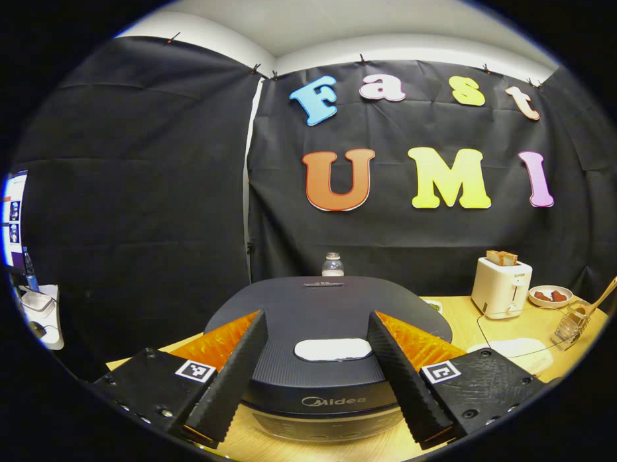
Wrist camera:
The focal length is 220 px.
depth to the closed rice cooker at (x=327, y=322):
16 cm
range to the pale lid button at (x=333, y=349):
12 cm
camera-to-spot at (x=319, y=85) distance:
86 cm
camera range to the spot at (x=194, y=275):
80 cm
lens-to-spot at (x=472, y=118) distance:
59 cm
